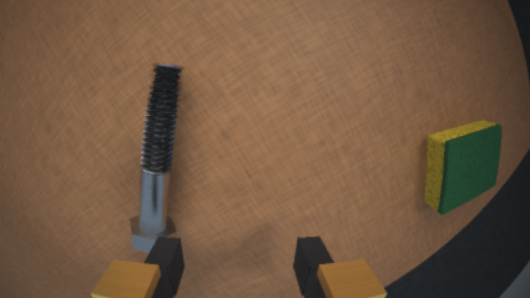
Camera view: the sponge left or right of the gripper? Answer in JSON.
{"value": "right"}
Camera view: the bolt left or right of the gripper? Answer in JSON.
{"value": "left"}
Camera view: point (178, 41) left or right of the gripper? Answer in JSON.
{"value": "left"}
Camera view: point (87, 278) left or right of the gripper? Answer in JSON.
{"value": "left"}
The bolt is how far from the camera, in millimeters? Answer in JSON.
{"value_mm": 125}
